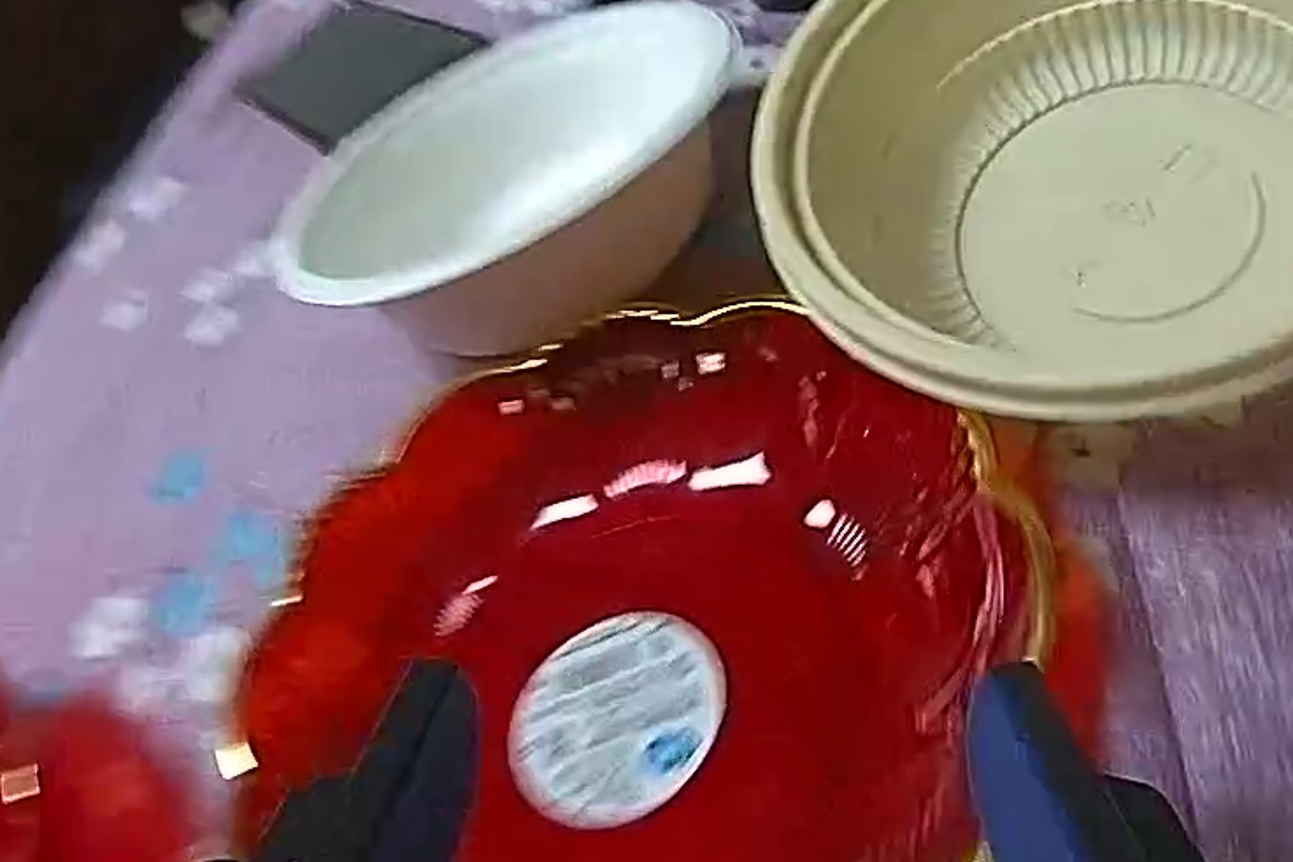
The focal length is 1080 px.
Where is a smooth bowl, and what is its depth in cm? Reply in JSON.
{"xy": [457, 165], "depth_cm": 31.3}
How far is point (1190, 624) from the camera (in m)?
0.171
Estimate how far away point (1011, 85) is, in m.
0.250
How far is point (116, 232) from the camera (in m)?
0.442
